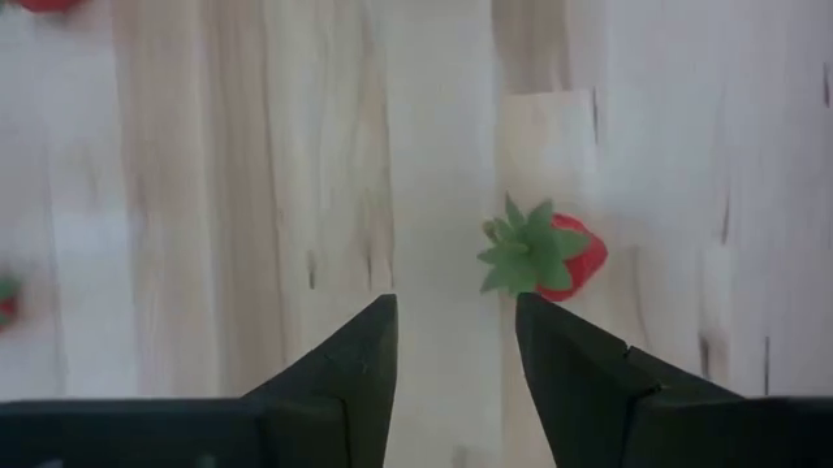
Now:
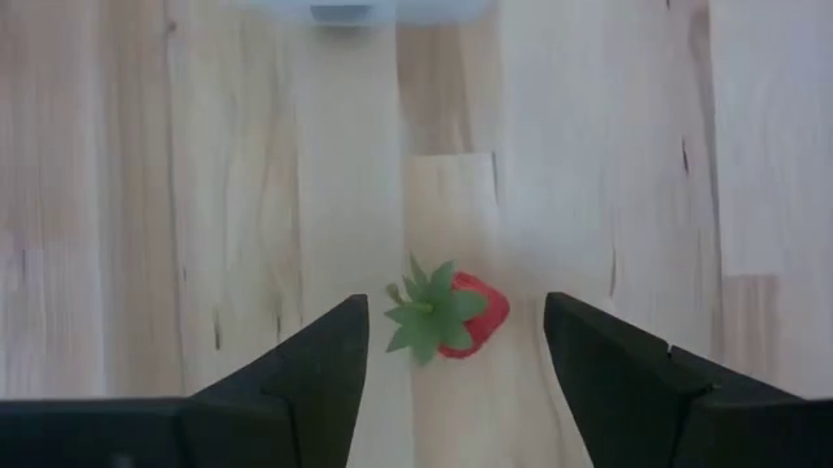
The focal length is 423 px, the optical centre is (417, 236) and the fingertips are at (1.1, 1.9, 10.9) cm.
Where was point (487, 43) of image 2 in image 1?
out of view
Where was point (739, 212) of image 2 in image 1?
out of view
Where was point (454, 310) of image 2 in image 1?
[553, 249]
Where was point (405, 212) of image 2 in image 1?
[497, 151]
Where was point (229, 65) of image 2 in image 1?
[321, 5]
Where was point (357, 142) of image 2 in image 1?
[448, 81]
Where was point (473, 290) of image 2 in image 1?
[572, 230]
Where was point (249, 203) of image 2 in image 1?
[341, 144]
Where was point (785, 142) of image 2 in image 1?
out of view
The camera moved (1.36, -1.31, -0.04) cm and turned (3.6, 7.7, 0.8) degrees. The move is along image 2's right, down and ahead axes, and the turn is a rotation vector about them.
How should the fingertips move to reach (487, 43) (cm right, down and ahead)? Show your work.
Same point in image 1: out of view, so can't triangulate
Estimated depth ≈ 17.4 cm
Right of the camera = (x - centre x) * depth / focal length = (487 - 417) * 17.4 / 423 = 2.9 cm
Down from the camera = (y - centre y) * depth / focal length = (43 - 236) * 17.4 / 423 = -7.9 cm
Offset = (right, down, depth) - fingertips = (2.9, -7.9, 17.4) - (1.1, 1.9, 10.9) = (1.8, -9.8, 6.5) cm
Is that point where the fingertips would close? no
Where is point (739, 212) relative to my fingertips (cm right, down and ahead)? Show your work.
Same point in image 1: out of view, so can't triangulate
Estimated depth ≈ 17.2 cm
Right of the camera ≈ 13.3 cm
Down from the camera ≈ -1.0 cm
Offset = (right, down, depth) - fingertips = (13.3, -1.0, 17.2) - (1.1, 1.9, 10.9) = (12.2, -2.9, 6.3) cm
Is that point where the fingertips would close? no
